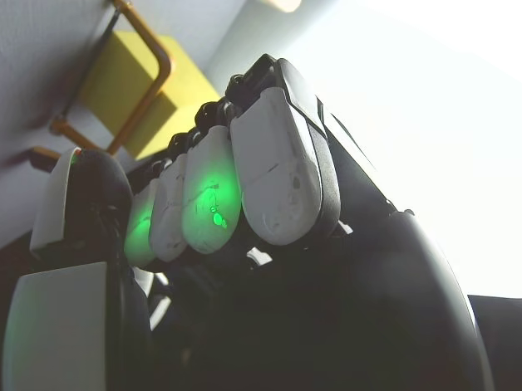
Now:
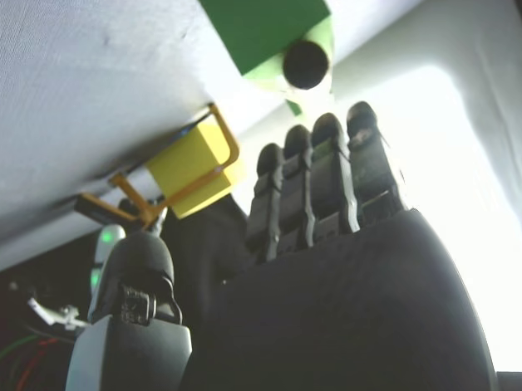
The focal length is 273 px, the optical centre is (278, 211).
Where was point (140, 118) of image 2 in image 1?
[2, 35]
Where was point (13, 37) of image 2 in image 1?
out of view
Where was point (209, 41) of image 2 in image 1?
out of view
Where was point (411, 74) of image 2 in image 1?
out of view
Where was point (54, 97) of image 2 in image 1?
out of view
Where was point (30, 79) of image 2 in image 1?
out of view
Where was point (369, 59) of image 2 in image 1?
out of view
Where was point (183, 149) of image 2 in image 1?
[112, 73]
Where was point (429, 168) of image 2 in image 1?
[464, 40]
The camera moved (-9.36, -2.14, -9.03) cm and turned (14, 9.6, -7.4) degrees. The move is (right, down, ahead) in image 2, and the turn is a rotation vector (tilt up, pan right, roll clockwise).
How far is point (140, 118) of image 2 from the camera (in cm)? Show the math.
Match in image 1: (2, 35)
Lens distortion: too large to triangulate
Depth ≈ 29.7 cm
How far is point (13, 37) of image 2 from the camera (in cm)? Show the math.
Match in image 1: out of view, so can't triangulate
Depth ≈ 13.2 cm
